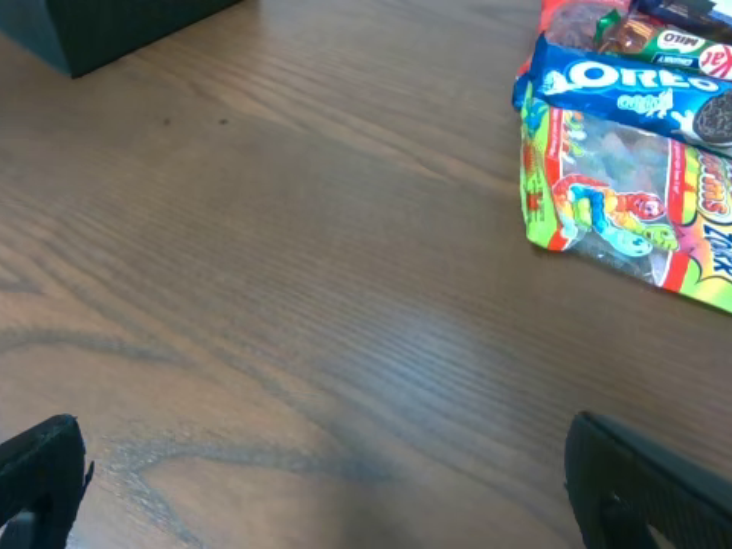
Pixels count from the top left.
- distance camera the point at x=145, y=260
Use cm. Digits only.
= 25.2
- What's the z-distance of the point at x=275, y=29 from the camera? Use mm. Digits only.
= 409
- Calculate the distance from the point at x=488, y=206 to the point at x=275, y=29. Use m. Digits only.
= 0.246
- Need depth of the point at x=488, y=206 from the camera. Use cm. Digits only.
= 30.6
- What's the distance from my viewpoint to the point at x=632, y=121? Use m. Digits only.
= 0.333
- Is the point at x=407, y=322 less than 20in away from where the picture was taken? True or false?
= true
